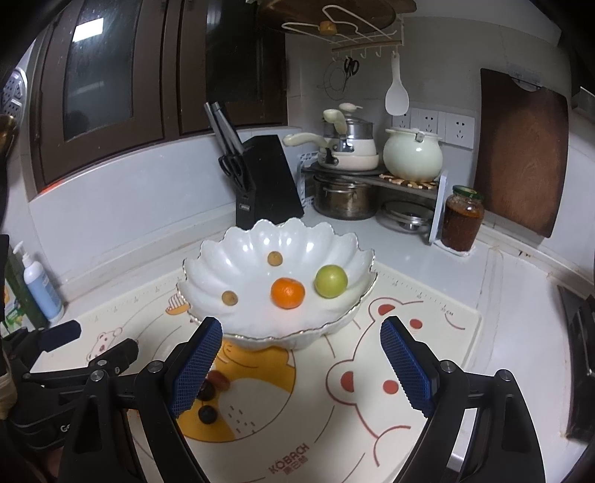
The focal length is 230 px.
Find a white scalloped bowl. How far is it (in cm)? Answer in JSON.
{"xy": [234, 263], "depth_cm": 40.3}
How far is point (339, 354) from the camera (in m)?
0.26
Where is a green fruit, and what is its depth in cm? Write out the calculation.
Pixel: (331, 277)
Edges: (328, 298), (334, 265)
Span in the image = √((334 − 328)² + (298 − 265)²) = 34 px
True span ≈ 4.8 cm
Depth = focal length × true span ÷ span in the image = 230 × 4.8 ÷ 34 = 32.5 cm
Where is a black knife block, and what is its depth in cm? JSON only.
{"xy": [271, 197], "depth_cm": 51.8}
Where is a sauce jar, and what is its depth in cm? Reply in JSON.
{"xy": [463, 212], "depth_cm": 40.7}
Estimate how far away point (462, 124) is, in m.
0.42
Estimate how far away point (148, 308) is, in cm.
32.7
